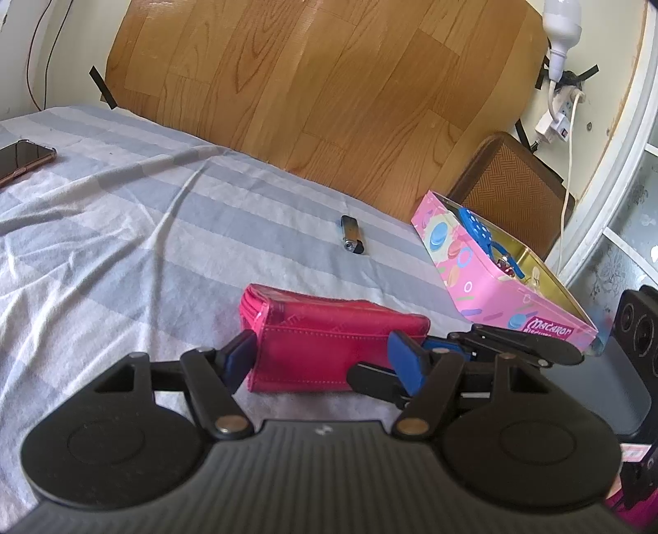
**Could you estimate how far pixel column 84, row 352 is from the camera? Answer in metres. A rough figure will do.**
~0.12 m

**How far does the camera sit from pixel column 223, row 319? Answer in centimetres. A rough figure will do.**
~18 cm

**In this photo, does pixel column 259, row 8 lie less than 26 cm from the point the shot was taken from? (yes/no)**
no

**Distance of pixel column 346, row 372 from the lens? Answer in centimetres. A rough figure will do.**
~15 cm

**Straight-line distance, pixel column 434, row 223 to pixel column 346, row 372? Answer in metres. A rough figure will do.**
~0.38 m

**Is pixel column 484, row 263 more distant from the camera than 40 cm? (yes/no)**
no

